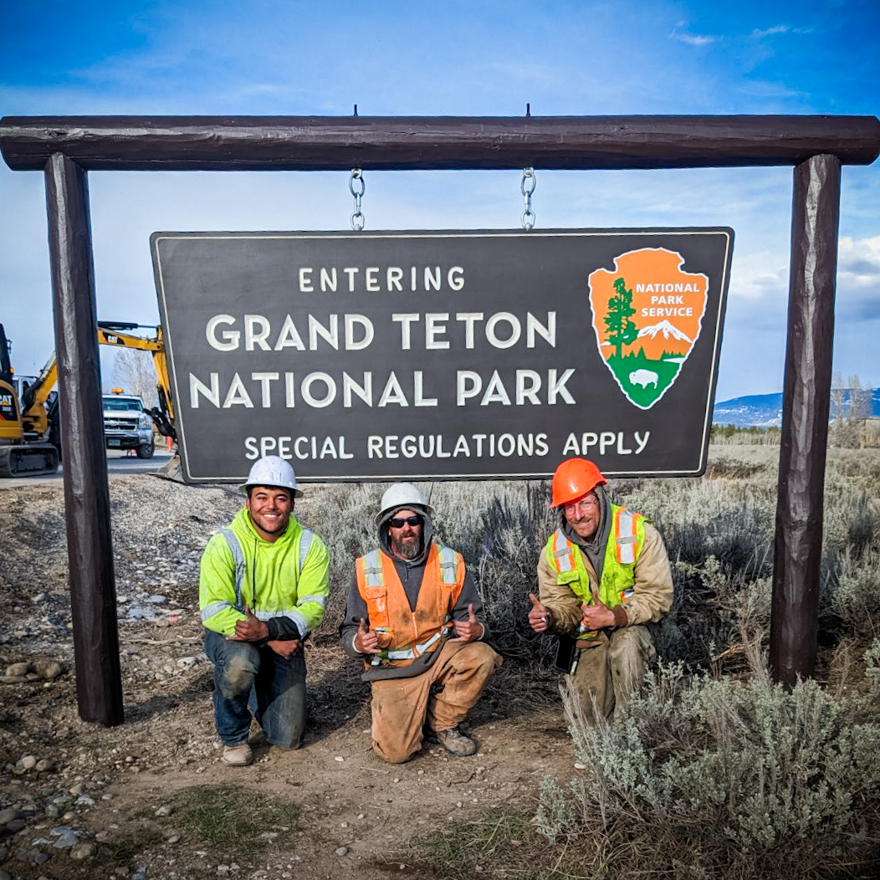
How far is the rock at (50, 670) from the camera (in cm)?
502.0
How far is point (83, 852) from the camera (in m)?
2.99
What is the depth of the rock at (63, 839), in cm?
307.2
